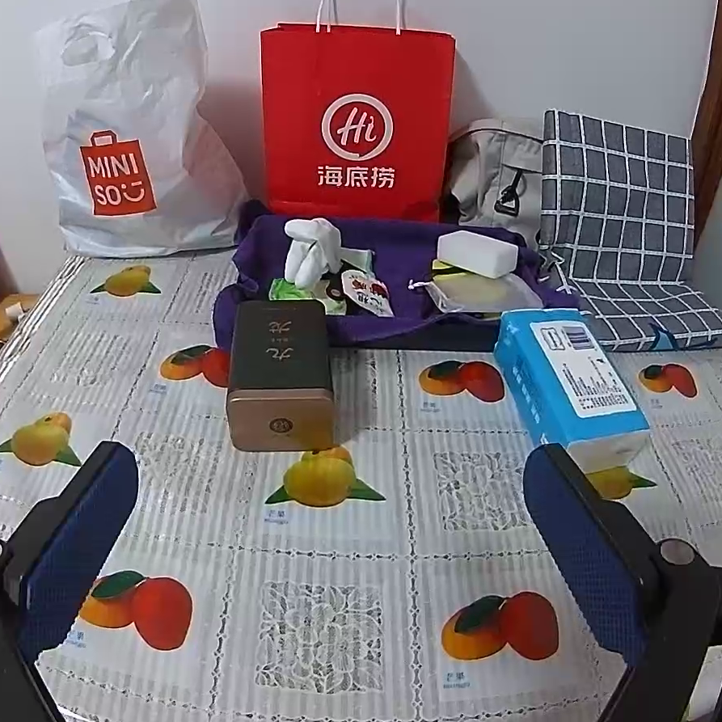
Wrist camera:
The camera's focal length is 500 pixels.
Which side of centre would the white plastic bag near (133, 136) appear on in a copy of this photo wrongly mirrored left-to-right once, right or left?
right
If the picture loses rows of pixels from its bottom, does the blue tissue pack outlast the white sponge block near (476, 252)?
no
